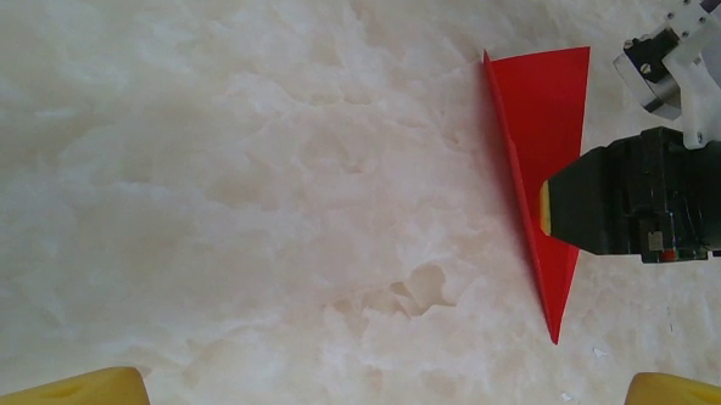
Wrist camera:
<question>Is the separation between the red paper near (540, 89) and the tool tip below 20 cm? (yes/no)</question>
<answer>No.</answer>
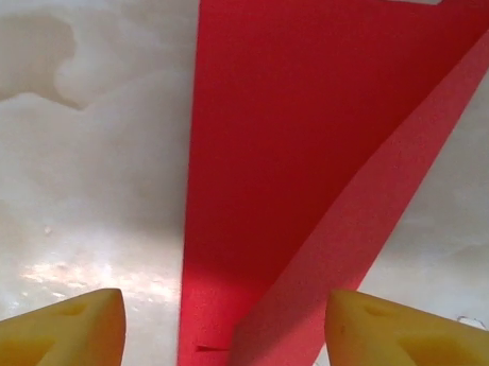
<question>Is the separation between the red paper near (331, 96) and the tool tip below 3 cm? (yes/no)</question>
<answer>No.</answer>
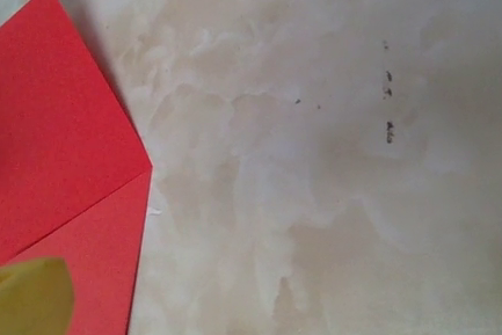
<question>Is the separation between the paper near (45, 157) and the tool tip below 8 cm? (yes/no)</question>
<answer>No.</answer>
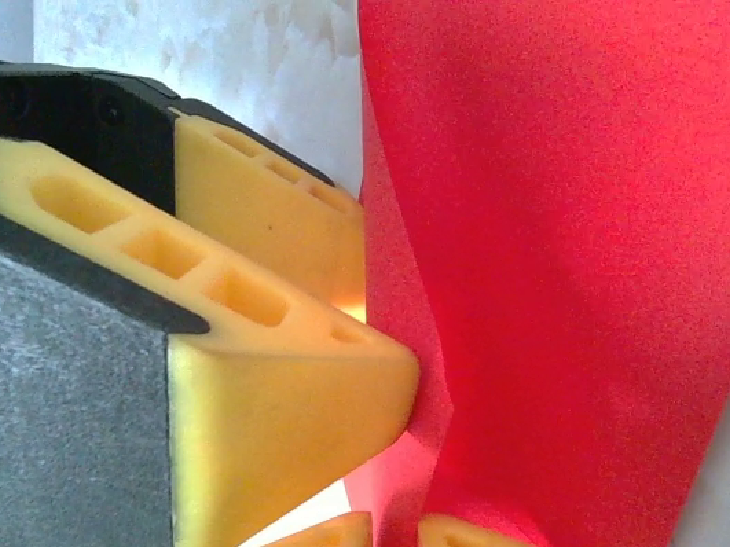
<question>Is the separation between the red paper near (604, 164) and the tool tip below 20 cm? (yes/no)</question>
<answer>Yes.</answer>
